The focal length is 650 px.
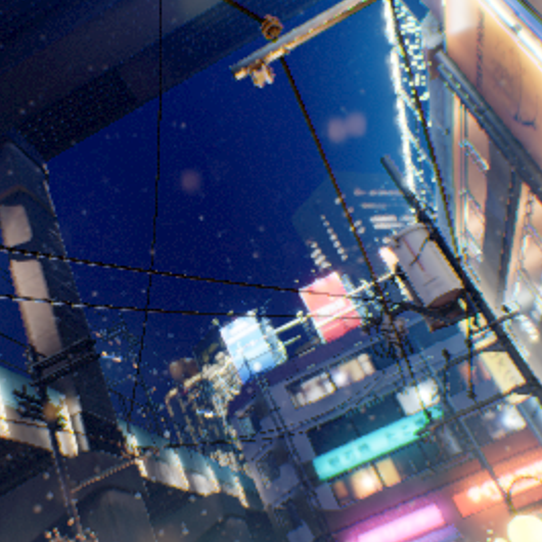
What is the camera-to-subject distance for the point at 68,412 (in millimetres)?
22916

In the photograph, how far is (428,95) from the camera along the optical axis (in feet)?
62.2

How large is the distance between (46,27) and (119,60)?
3.29 m

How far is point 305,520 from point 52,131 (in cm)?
2524

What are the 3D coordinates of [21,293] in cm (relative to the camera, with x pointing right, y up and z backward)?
(-1033, -94, -2553)

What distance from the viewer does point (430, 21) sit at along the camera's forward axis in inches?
623

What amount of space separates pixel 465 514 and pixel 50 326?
23942 millimetres

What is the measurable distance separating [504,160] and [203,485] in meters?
24.8

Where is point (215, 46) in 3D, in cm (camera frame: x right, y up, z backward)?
(-292, 1077, -3169)

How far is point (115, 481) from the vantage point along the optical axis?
22065 mm

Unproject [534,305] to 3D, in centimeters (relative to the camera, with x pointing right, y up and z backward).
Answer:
(856, -122, -2338)

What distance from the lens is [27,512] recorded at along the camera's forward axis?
2106 cm

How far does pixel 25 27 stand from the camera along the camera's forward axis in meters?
26.3

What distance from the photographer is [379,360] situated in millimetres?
40307

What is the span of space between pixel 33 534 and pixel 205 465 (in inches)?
649

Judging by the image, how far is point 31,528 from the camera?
20802 millimetres

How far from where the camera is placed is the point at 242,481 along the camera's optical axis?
42817mm

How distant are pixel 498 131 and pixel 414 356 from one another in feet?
86.1
